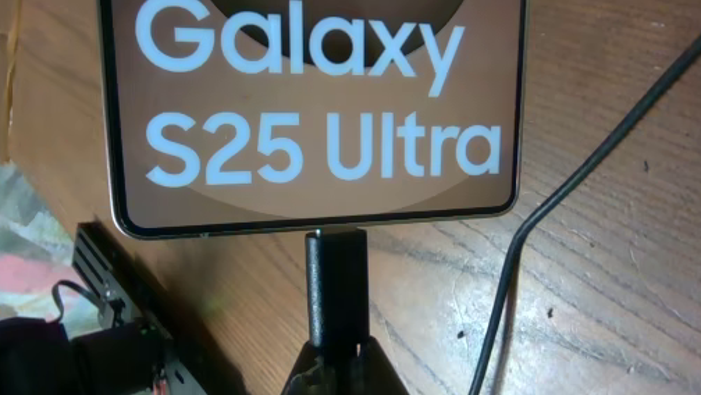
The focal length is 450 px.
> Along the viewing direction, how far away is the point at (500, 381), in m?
0.232 m
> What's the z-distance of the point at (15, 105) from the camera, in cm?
68.9 cm
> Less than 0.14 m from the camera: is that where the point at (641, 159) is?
no
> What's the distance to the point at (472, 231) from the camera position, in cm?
24.1 cm
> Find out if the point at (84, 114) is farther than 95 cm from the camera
no
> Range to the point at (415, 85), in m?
0.082 m
